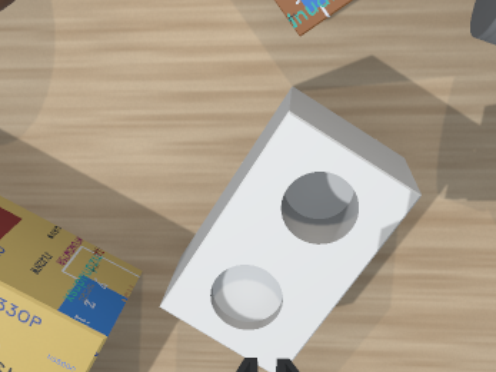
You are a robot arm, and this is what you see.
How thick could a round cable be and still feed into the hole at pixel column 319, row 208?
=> 2.0cm
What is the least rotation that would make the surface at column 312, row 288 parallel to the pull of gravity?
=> 90 degrees
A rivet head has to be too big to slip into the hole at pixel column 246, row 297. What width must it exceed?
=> 2.0cm
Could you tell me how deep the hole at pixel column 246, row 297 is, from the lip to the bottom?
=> 0.5cm
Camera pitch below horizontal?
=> 71 degrees
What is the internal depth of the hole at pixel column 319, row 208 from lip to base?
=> 1.9cm
